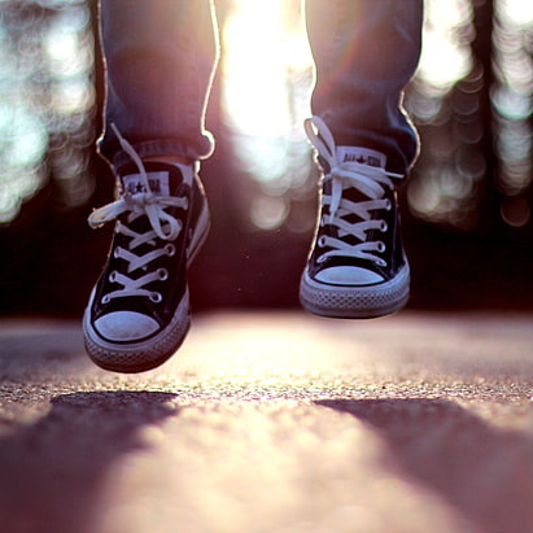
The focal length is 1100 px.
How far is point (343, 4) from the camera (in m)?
1.030
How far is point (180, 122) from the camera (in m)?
1.038
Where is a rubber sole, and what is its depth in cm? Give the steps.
Position in the image: (355, 297)
Opposite edges: (298, 300), (409, 295)
Size in pixels = √((409 − 298)² + (300 − 295)²) = 111 px
True size ≈ 9.9 cm
Depth = focal length × true size / size in pixels = 1100 × 9.9 / 111 = 98.1 cm
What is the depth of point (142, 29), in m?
1.012
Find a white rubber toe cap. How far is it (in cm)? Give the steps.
Position in the image: (348, 276)
Opposite edges: (315, 275), (383, 278)
Size in pixels = √((383 − 315)² + (278 − 275)²) = 68 px
True size ≈ 6.1 cm
Depth = focal length × true size / size in pixels = 1100 × 6.1 / 68 = 98.7 cm
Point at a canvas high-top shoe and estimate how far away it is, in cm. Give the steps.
Position in the image: (145, 267)
Opposite edges: (122, 371), (169, 164)
Size in pixels = √((169 − 122)² + (371 − 164)²) = 212 px
True size ≈ 19.2 cm
Depth = focal length × true size / size in pixels = 1100 × 19.2 / 212 = 99.6 cm
